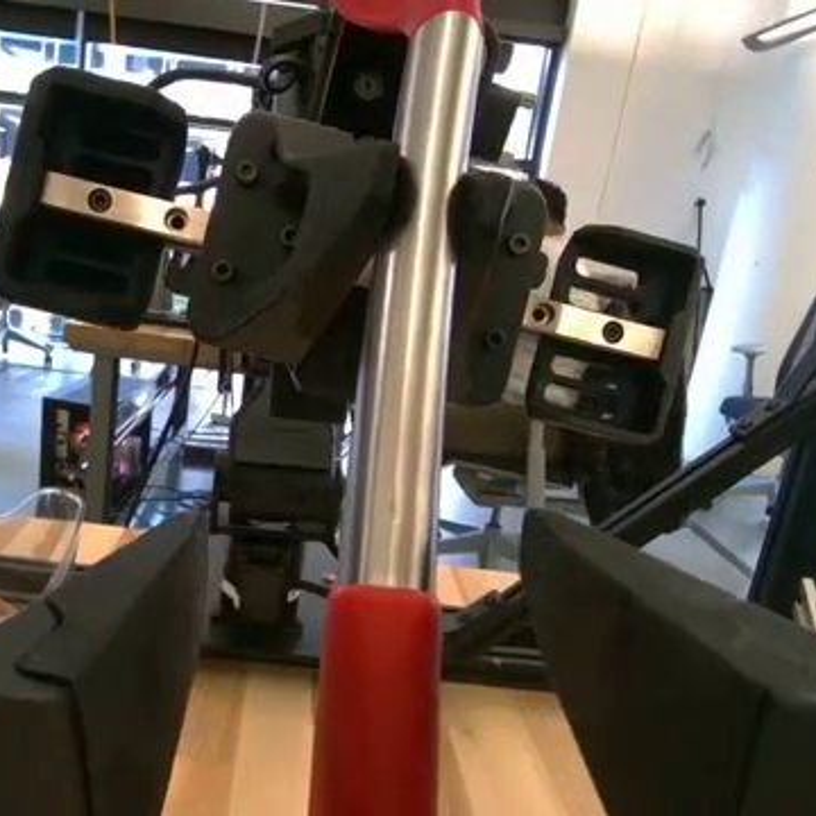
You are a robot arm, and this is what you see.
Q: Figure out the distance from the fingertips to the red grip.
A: 0.025 meters
